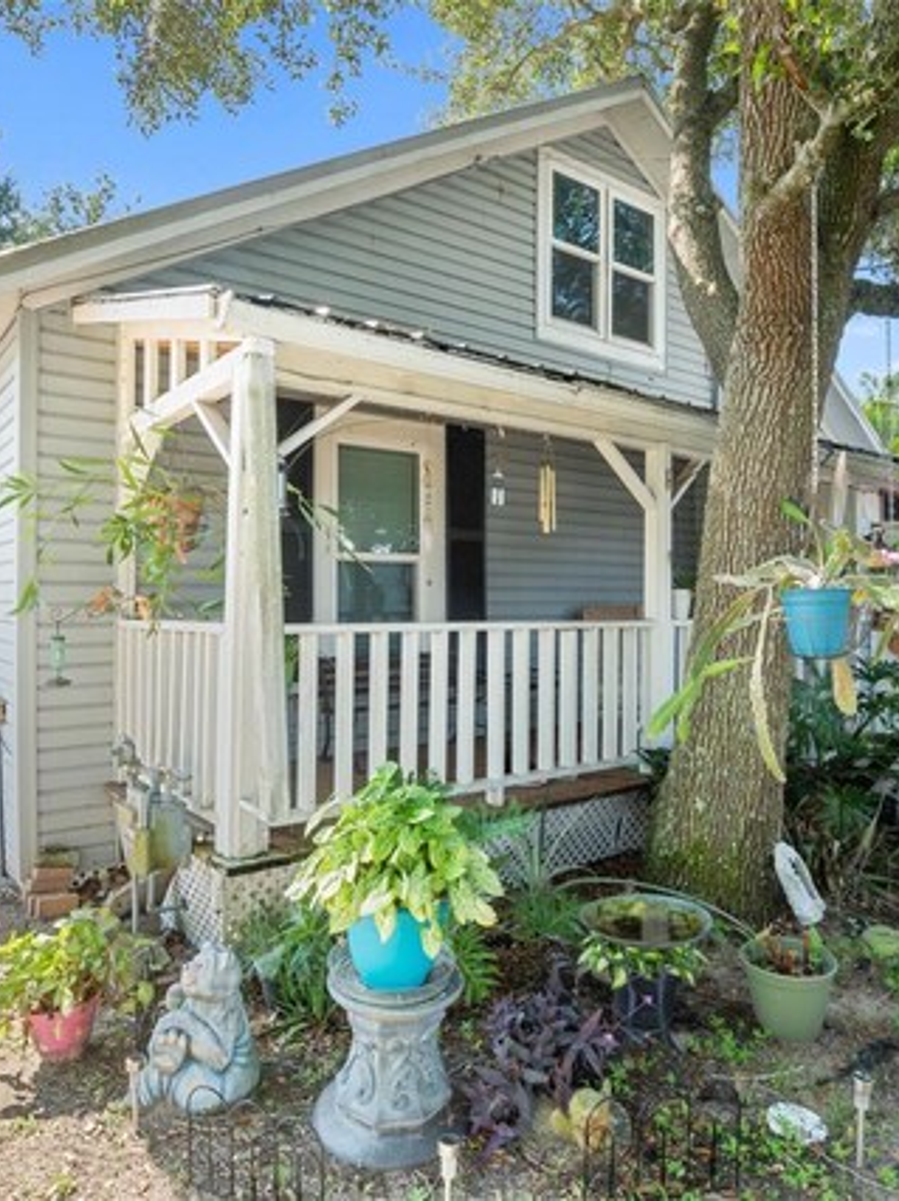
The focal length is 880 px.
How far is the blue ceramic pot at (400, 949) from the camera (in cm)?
284.6
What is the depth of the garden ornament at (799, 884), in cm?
379.0
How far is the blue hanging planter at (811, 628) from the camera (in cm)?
315.6
